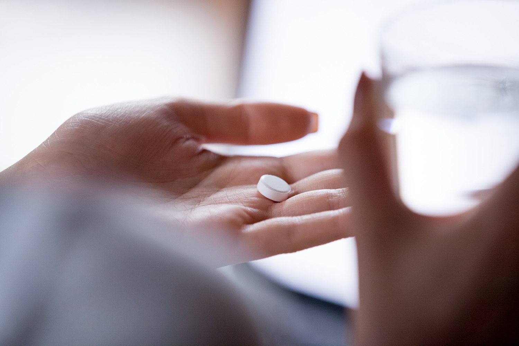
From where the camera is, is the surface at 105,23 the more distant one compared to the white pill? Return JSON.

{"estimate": true}

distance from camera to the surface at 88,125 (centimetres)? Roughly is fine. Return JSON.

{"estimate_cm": 19}

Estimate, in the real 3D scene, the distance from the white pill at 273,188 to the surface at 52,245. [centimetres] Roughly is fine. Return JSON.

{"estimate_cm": 8}

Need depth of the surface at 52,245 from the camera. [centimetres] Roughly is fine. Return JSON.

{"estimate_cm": 18}

